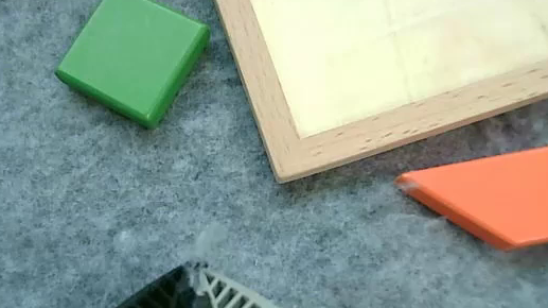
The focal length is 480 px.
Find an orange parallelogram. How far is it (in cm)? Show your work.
Location: (499, 195)
Edges: (478, 159), (493, 245)
Apparent size = √((493 - 478)² + (245 - 159)²) = 87 px
Real size ≈ 2.3 cm
Distance from the camera = focal length × real size / apparent size = 480 × 2.3 / 87 = 12.7 cm
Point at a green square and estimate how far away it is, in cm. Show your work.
Location: (134, 54)
Edges: (84, 26), (185, 81)
Apparent size = √((185 - 84)² + (81 - 26)²) = 115 px
Real size ≈ 3.6 cm
Distance from the camera = focal length × real size / apparent size = 480 × 3.6 / 115 = 15.0 cm
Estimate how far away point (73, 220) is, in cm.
14.7
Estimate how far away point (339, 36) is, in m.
0.146
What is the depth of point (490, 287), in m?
0.132
